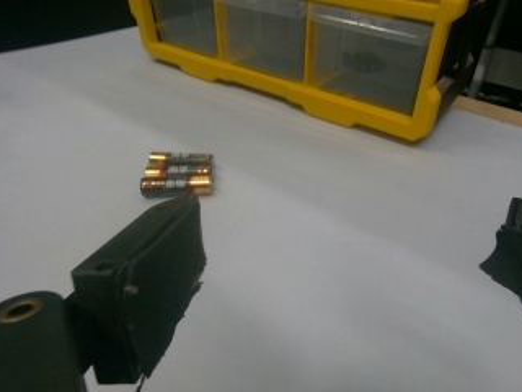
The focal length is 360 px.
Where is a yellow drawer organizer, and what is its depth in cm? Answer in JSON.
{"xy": [354, 57], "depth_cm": 32.8}
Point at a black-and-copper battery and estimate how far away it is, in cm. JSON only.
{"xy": [172, 185], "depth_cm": 25.3}
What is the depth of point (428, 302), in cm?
20.0
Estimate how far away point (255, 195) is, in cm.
26.7
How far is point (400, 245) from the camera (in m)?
0.23
